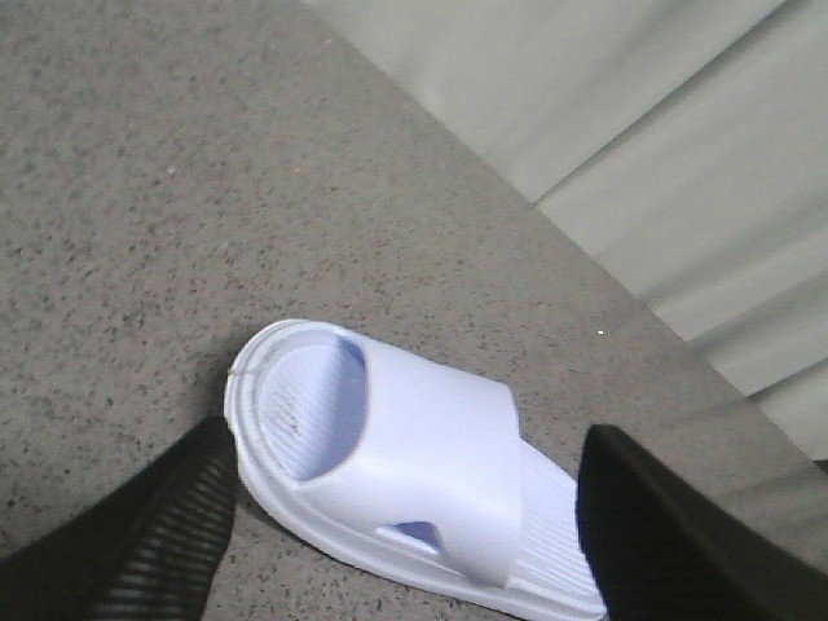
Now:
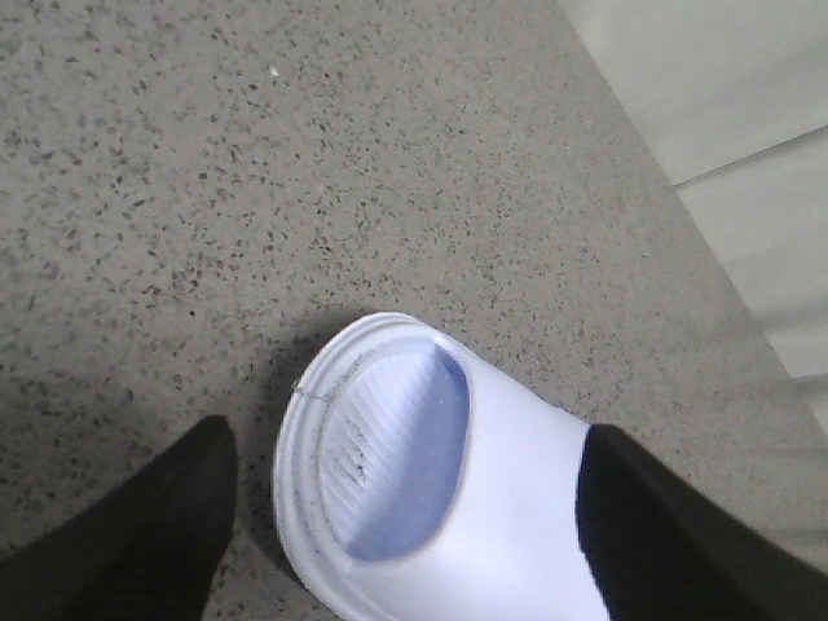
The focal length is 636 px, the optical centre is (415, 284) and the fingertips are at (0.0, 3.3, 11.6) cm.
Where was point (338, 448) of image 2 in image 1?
[272, 411]
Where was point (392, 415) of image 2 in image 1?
[313, 391]
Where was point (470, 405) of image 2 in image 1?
[367, 367]
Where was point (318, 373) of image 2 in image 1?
[245, 359]
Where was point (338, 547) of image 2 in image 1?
[284, 472]
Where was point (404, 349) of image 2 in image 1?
[312, 342]
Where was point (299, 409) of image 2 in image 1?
[235, 384]
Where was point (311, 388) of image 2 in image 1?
[241, 369]
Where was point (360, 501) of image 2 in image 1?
[297, 449]
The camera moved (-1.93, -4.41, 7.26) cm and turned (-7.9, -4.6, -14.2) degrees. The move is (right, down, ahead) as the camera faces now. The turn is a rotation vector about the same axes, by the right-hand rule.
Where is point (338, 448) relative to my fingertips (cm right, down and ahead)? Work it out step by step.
In image 1: (272, 411)
Lens distortion: small
With the camera's turn undone = (272, 411) rotated by (7.9, 4.6, 14.2) degrees = (311, 290)
Disparity in y = 290 - 448 = -158 px
Pixels from centre = 290 - 284 = 6 px
Depth = (focal length * move down - pixels from centre * move ahead) / disparity = (636 * (-4.41) - 6 * 7.26) / (-158) = (-2804.76 - 43.56) / (-158) = -2848.32 / (-158) = 18.0 cm
Right of the camera = (x - centre x) * depth / focal length = (338 - 415) * 18.0 / 636 = -2.2 cm
Down from the camera = (y - centre y) * depth / focal length = (448 - 284) * 18.0 / 636 = 4.6 cm
Offset = (right, down, depth) - fingertips = (-2.2, 4.6, 18.0) - (0.0, 3.3, 11.6) = (-2.2, 1.3, 6.4) cm
Would the fingertips close on that exact spot? no
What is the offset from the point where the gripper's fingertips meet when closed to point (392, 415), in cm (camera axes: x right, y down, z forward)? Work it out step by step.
In image 1: (313, 391)
Lens distortion: small
With the camera's turn undone = (313, 391) rotated by (7.9, 4.6, 14.2) degrees = (353, 281)
Disparity in y = 281 - 415 = -134 px
Pixels from centre = 281 - 284 = -3 px
Depth = (focal length * move down - pixels from centre * move ahead) / disparity = (636 * (-4.41) - (-3) * 7.26) / (-134) = (-2804.76 - (-21.78)) / (-134) = -2782.98 / (-134) = 20.8 cm
Right of the camera = (x - centre x) * depth / focal length = (392 - 415) * 20.8 / 636 = -0.8 cm
Down from the camera = (y - centre y) * depth / focal length = (415 - 284) * 20.8 / 636 = 4.3 cm
Offset = (right, down, depth) - fingertips = (-0.8, 4.3, 20.8) - (0.0, 3.3, 11.6) = (-0.8, 1.0, 9.2) cm
Would the fingertips close on that exact spot? no
